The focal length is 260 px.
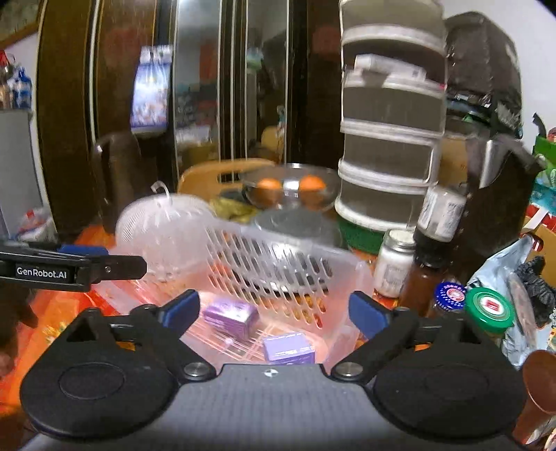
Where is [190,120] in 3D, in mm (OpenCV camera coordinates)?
(-374, -492, 1019)

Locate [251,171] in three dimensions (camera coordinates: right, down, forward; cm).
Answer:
(-7.6, -18.7, 78.0)

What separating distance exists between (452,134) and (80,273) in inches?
37.97

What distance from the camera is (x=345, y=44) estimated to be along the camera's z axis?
41.9 cm

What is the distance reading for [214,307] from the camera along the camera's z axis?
12.56 inches

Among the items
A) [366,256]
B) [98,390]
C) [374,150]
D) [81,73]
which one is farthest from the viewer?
[81,73]

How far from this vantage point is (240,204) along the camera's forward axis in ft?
2.048

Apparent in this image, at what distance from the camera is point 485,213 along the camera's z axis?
29.0cm

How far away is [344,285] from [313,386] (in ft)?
0.791

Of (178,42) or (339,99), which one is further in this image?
(339,99)

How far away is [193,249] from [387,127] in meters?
0.406

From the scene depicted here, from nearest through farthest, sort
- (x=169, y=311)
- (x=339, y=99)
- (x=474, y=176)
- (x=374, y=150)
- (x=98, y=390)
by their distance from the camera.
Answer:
(x=98, y=390)
(x=169, y=311)
(x=474, y=176)
(x=374, y=150)
(x=339, y=99)

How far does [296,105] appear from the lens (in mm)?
1132

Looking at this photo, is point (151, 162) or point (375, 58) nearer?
point (375, 58)

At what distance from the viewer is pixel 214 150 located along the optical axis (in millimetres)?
1124

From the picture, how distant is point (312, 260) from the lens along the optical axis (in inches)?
12.01

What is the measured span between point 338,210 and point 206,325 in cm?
39.2

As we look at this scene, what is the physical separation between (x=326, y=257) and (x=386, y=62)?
361mm

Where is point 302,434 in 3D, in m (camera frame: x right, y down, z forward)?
(0.005, 0.038, 0.037)

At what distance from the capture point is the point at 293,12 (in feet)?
2.951

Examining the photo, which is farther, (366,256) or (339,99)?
(339,99)

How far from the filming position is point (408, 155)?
0.431 m

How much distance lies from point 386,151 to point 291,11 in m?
1.012
